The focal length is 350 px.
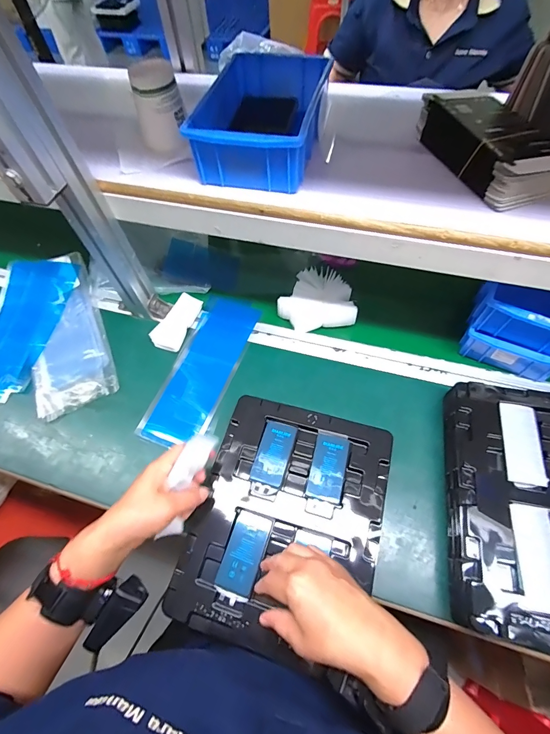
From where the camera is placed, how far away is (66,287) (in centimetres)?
62.7

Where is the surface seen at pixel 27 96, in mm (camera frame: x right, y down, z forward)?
(-235, -257, 331)

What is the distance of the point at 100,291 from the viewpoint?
2.062 ft

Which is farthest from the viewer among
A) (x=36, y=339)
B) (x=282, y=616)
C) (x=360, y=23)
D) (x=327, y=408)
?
(x=360, y=23)

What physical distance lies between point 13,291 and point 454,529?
31.27 inches

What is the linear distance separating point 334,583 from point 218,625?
0.152m

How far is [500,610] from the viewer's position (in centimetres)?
34.7

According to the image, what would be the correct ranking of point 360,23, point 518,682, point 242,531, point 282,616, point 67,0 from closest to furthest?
point 282,616 < point 242,531 < point 518,682 < point 360,23 < point 67,0

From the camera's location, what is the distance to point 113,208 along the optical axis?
461mm

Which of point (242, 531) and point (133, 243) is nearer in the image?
point (242, 531)

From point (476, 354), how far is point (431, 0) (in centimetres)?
82.3

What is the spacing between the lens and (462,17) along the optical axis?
0.776 meters

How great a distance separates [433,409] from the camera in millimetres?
493

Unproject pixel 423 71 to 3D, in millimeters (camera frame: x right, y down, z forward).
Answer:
(358, -713, 841)

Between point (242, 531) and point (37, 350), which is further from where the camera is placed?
point (37, 350)

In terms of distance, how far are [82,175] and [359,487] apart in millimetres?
506

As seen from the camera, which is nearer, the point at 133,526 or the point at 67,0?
the point at 133,526

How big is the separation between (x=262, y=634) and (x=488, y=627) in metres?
0.225

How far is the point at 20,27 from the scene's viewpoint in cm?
140.8

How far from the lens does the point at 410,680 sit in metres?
0.276

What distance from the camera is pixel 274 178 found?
0.385m

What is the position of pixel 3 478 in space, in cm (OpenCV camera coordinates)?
(-52.3, 21.4, 67.0)

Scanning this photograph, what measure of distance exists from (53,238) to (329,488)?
107.5cm
